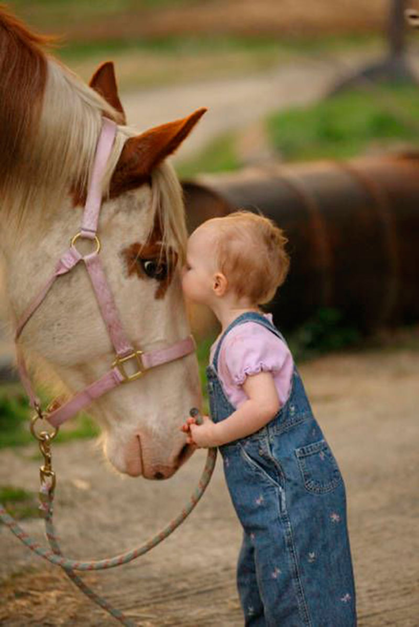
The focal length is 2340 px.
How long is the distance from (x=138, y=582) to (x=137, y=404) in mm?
1608

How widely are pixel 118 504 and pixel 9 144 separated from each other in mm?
3411

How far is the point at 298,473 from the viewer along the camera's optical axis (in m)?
5.08

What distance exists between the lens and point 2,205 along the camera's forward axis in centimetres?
538

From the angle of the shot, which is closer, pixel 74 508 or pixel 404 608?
pixel 404 608

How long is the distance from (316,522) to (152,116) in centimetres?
2149

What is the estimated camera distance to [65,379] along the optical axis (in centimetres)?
561

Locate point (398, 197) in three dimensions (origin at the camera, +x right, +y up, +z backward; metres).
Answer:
(1.14, 0.70, -14.07)

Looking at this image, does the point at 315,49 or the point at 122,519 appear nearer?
the point at 122,519

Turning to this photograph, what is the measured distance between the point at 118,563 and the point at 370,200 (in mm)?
8419

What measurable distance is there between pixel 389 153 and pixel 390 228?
252cm

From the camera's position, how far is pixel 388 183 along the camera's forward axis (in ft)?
46.6

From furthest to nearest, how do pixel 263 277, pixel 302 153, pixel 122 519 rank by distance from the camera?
pixel 302 153 → pixel 122 519 → pixel 263 277

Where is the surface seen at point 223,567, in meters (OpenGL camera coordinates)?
(0.04, -0.78, -7.14)

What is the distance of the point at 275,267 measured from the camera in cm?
517

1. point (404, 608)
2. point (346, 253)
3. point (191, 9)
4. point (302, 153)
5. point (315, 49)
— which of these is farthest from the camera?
point (191, 9)

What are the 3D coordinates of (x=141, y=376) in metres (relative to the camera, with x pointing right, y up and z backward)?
(-0.16, -0.15, -5.47)

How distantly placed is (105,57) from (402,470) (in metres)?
30.3

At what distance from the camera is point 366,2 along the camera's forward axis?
50531mm

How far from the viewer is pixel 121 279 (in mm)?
5371

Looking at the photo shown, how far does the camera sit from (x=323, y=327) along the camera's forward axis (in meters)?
13.6

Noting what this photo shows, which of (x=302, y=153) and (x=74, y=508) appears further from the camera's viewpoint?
(x=302, y=153)

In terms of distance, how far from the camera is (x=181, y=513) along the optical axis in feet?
18.5
